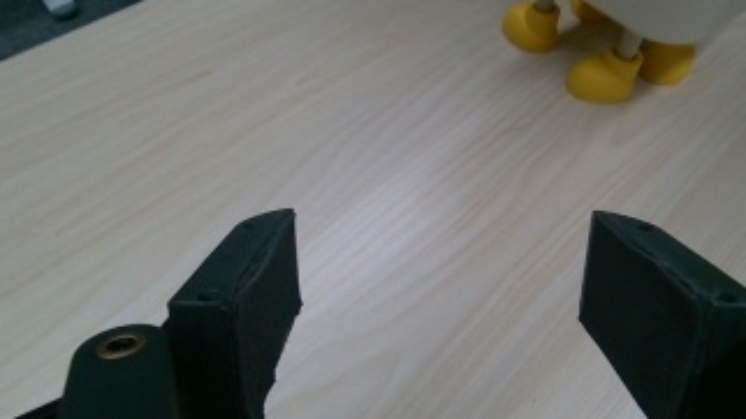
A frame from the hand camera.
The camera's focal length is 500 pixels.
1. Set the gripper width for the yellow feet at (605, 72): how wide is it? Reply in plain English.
Something like 4.5 cm.
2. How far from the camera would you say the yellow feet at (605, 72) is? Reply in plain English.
Looks like 34.2 cm.
